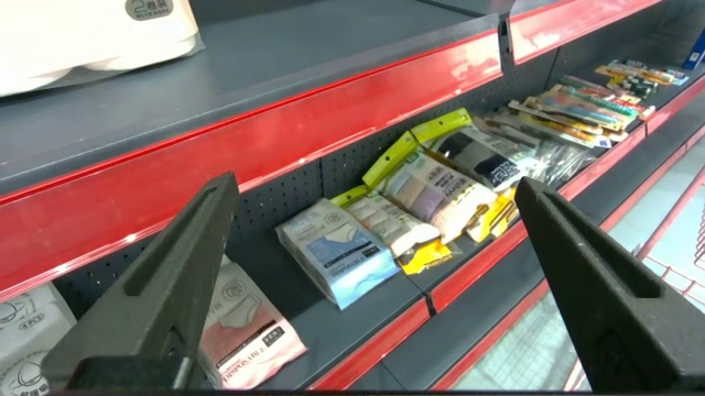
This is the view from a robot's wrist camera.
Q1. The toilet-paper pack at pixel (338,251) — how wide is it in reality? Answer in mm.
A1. It's about 128 millimetres across.

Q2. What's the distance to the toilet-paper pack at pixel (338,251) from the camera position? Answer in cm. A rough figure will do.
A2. It's about 61 centimetres away.

